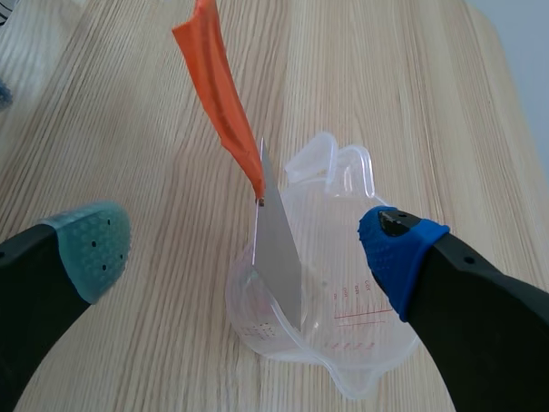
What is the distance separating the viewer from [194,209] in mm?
241

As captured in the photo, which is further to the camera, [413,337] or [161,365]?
[161,365]

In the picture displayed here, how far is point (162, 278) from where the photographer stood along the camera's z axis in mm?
215

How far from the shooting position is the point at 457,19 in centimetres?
56.0

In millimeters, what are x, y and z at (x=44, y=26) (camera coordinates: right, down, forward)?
(-160, -125, 247)

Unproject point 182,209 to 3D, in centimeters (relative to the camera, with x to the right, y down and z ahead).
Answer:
(-6.1, 0.2, 23.8)

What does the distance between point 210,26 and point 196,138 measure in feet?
0.680

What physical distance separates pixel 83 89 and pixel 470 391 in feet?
0.877

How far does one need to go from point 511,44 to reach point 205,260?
67.1 centimetres

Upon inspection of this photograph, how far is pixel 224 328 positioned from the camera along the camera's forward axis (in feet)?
0.715

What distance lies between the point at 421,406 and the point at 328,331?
3.91 inches

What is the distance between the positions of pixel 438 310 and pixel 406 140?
1.040ft

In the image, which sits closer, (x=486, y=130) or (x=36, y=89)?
(x=36, y=89)

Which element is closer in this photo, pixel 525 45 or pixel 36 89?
pixel 36 89

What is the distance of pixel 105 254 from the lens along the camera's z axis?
0.342ft

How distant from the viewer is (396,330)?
177 millimetres

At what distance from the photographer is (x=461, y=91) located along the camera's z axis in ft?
1.538

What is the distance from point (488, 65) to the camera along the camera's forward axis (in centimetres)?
54.3

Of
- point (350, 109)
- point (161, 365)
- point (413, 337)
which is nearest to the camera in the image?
point (413, 337)

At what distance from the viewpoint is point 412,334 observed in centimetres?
16.6

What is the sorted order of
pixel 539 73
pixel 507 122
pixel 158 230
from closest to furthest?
pixel 158 230, pixel 507 122, pixel 539 73

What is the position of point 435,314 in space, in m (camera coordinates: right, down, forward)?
(0.041, 0.028, 0.090)
